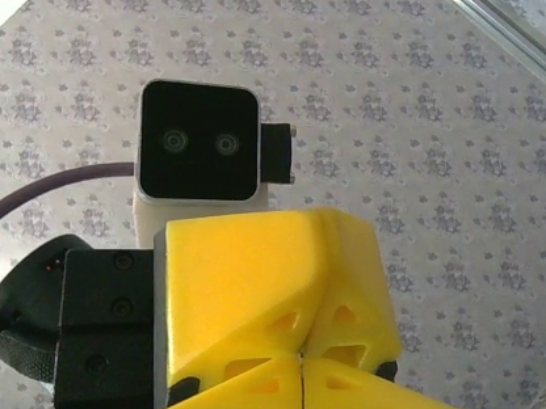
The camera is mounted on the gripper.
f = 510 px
What's the camera's distance to point (288, 317)? Give it in metres. Reply in plain English.
Looks like 0.092 meters.
Of the two, point (542, 126) and point (311, 230), which is closest to the camera? Reply in plain English.
point (311, 230)
How far is point (0, 306) from me, looking through this camera? Give it in metres. Reply in plain English.
Estimated at 0.219 meters.
